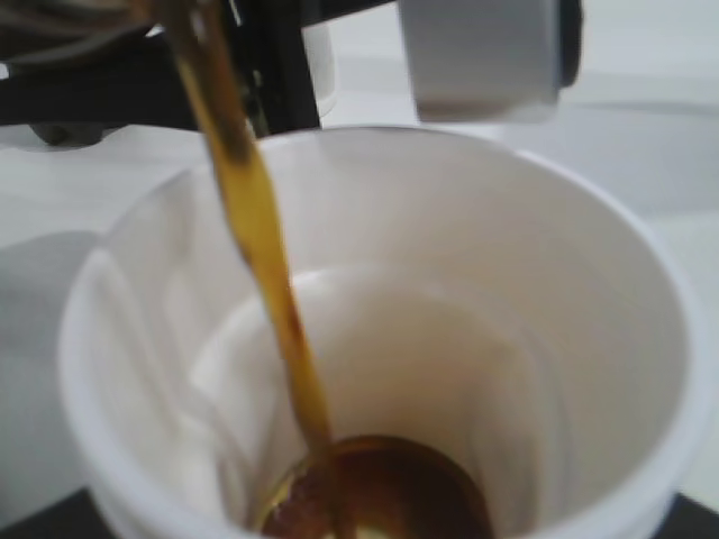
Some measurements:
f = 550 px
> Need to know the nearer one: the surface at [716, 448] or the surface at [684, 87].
The surface at [716, 448].
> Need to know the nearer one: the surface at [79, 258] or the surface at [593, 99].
The surface at [79, 258].
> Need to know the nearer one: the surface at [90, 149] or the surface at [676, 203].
The surface at [676, 203].
